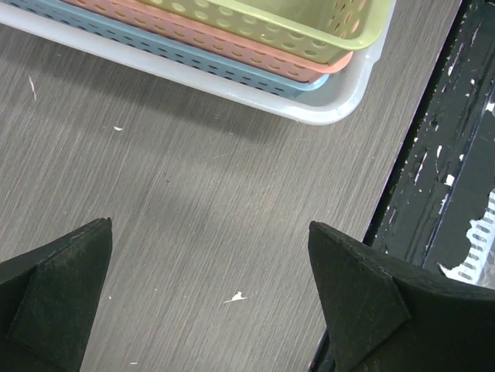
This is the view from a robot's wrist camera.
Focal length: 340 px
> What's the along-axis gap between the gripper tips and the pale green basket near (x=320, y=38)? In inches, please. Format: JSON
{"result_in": 4}
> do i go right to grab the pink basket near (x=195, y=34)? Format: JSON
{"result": false}
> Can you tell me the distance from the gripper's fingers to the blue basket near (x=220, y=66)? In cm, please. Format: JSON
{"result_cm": 14}
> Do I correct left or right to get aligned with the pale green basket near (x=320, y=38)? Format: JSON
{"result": "right"}
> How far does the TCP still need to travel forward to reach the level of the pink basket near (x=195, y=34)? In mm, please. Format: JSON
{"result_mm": 135}
